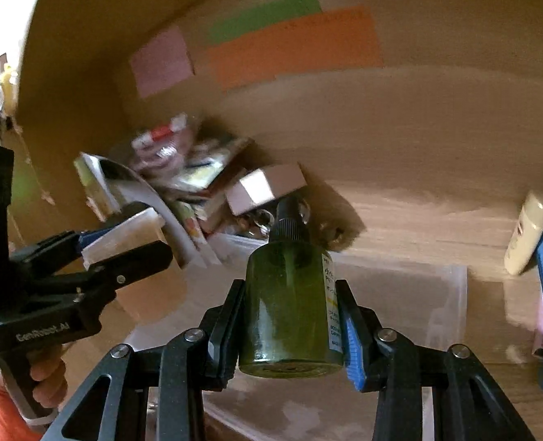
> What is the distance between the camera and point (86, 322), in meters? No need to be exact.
~0.09m
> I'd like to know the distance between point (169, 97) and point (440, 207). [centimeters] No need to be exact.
~41cm
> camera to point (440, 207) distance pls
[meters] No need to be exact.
~0.24m
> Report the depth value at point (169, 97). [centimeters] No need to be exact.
~34cm
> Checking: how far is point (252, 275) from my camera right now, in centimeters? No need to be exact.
~10cm
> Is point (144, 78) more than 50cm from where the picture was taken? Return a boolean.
False
